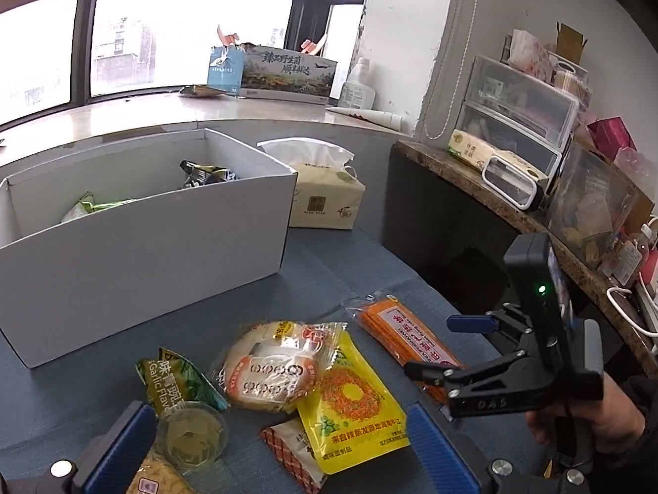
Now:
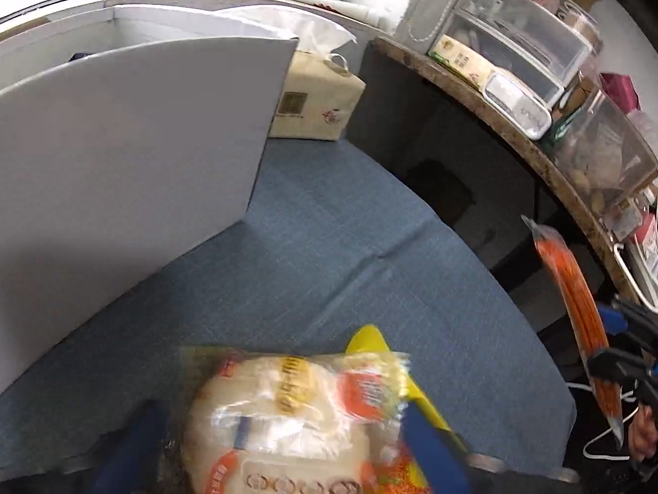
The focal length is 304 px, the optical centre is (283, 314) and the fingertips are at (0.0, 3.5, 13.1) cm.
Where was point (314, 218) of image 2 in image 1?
[323, 275]
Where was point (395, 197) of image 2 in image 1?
[387, 264]
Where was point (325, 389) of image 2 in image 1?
[297, 330]
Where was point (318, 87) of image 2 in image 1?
[333, 192]
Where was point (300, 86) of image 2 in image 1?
[320, 192]
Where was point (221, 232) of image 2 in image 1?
[264, 277]
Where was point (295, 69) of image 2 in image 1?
[316, 181]
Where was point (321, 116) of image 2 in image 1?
[337, 212]
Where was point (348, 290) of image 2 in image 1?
[335, 313]
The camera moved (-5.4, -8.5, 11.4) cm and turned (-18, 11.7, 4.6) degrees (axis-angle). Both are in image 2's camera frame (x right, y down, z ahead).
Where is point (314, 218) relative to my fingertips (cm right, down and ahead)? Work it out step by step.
Match in image 1: (323, 275)
Lens distortion: small
Corrected for the turn = (323, 275) rotated by (18, -11.7, -4.6) degrees = (253, 170)
Disparity in x = 253 − 314 = -61 px
Pixels from centre = 253 − 283 = -30 px
Depth = (focal length × move right − pixels from centre × move ahead) / disparity = (304 × (-5.4) − (-30) × 11.4) / (-61) = (-1641.6 − (-342)) / (-61) = -1299.6 / (-61) = 21.3 cm
Right of the camera ≈ 2.3 cm
Down from the camera ≈ -7.0 cm
Offset = (right, down, depth) − fingertips = (2.3, -7.0, 21.3) − (0.0, 3.5, 13.1) = (2.3, -10.5, 8.2) cm
Between the fingers? no
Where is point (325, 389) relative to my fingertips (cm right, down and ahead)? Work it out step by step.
Match in image 1: (297, 330)
Lens distortion: small
Corrected for the turn = (297, 330) rotated by (18, -11.7, -4.6) degrees = (231, 233)
Disparity in y = 233 − 389 = -156 px
Pixels from centre = 233 − 314 = -81 px
Depth = (focal length × move down − pixels from centre × move ahead) / disparity = (304 × (-8.5) − (-81) × 11.4) / (-156) = (-2584 − (-923.4)) / (-156) = -1660.6 / (-156) = 10.6 cm
Right of the camera = (x − centre x) × depth / focal length = (325 − 283) × 10.6 / 304 = 1.5 cm
Down from the camera = (y − centre y) × depth / focal length = (389 − 314) × 10.6 / 304 = 2.6 cm
Offset = (right, down, depth) − fingertips = (1.5, 2.6, 10.6) − (0.0, 3.5, 13.1) = (1.5, -0.9, -2.5) cm
Between the fingers? maybe
